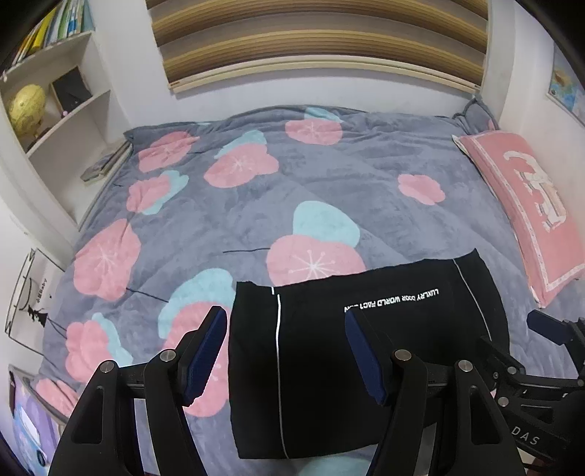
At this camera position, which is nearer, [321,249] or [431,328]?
[431,328]

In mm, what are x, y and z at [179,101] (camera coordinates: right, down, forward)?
(-476, -653, 763)

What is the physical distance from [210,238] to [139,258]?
0.217 m

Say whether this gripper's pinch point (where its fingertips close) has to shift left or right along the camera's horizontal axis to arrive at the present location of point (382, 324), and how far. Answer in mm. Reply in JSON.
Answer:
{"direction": "right", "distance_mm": 144}

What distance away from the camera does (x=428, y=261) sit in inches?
15.02

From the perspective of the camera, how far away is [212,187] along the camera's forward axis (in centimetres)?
64.5

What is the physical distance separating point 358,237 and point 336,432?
407 millimetres

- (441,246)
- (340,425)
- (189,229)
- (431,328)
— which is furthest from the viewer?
(189,229)

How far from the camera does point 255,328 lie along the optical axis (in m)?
0.342

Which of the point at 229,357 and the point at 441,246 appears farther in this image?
the point at 441,246

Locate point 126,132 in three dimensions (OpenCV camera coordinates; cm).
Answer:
(-81.4, -59.1, 81.9)

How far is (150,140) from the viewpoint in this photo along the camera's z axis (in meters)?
0.848

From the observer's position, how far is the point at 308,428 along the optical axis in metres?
0.241

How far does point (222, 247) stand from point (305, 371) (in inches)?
13.42

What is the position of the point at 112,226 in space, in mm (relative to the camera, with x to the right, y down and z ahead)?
(-591, -78, 594)

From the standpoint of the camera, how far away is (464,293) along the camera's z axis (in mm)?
333

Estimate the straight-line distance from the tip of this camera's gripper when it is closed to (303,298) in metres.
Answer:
0.247

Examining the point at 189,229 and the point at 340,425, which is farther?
the point at 189,229

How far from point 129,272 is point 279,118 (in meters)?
0.773

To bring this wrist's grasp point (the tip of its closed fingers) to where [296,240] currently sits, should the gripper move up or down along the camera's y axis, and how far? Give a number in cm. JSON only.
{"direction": "up", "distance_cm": 5.5}

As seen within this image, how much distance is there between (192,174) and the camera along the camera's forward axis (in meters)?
0.701

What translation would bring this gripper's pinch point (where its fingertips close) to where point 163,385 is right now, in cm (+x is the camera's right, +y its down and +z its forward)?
(-4.3, 1.2, -7.1)

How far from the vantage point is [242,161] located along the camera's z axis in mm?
697

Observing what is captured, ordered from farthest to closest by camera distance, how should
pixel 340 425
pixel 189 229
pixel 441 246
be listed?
pixel 189 229
pixel 441 246
pixel 340 425

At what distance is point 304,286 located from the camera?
38.9cm

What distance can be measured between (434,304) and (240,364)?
1.060 ft

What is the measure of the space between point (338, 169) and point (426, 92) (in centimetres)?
64.0
